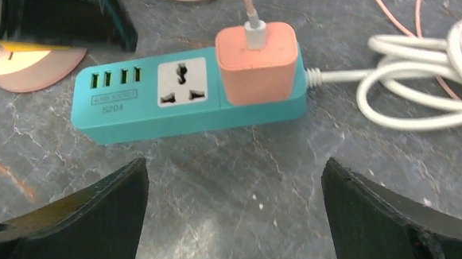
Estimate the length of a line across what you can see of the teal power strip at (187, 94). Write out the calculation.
True size ≈ 5.7 cm
Opposite edges: (182, 53), (193, 133)
Size in the image = √((193 − 182)² + (133 − 53)²) = 81 px
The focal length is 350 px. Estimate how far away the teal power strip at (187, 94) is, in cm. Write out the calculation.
Distance = focal length × true size / size in the image = 350 × 5.7 / 81 = 24.6 cm
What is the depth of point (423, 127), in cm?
21.2
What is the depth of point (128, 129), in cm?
23.4
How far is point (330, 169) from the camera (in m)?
0.137
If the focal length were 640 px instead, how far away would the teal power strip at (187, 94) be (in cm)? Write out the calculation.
Distance = focal length × true size / size in the image = 640 × 5.7 / 81 = 45.0 cm
